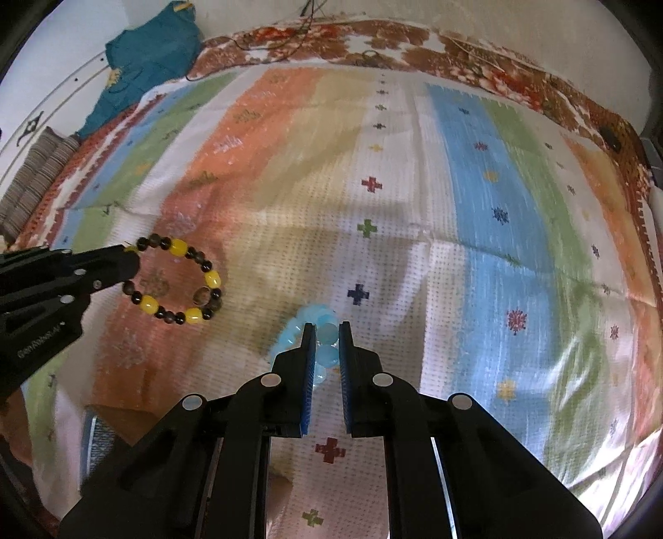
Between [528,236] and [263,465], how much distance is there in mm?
290

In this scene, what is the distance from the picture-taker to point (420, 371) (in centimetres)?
16.0

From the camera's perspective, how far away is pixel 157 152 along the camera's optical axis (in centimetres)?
29.6

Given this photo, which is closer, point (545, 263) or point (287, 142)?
point (545, 263)

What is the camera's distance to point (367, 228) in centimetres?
21.2

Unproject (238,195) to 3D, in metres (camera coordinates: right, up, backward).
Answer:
(-0.094, 0.077, -0.241)

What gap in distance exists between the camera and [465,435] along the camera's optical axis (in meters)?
0.051

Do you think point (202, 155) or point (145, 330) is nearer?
point (145, 330)

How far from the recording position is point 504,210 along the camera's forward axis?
8.82 inches

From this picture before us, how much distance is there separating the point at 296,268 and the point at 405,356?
0.352 ft

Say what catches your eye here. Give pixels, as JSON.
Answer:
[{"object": "small ring", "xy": [202, 295]}, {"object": "pale blue bead bracelet", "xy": [325, 334]}, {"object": "brown box", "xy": [116, 419]}]

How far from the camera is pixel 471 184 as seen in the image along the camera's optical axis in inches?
9.41

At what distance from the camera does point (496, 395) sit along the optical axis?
0.149m

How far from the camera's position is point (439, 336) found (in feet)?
0.560

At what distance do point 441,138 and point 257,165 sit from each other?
23.1cm

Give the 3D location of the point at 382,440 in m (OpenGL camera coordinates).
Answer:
(0.034, -0.111, -0.139)

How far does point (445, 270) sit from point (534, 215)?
6.37 inches

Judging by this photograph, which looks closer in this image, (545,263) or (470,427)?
(470,427)
